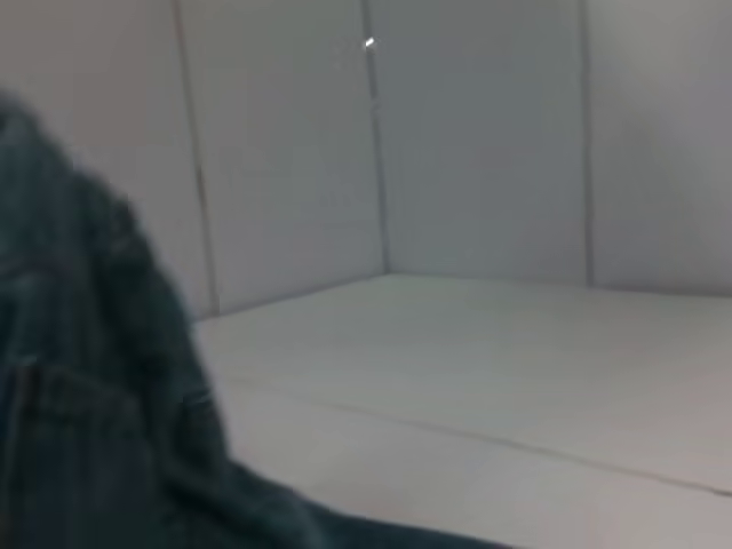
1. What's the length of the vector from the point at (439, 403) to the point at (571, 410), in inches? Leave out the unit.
4.1
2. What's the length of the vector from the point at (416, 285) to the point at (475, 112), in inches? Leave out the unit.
11.4
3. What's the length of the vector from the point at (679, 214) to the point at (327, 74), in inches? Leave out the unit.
22.3
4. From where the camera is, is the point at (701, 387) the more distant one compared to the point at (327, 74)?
No
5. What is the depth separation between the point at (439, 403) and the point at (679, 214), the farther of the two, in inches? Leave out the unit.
14.0
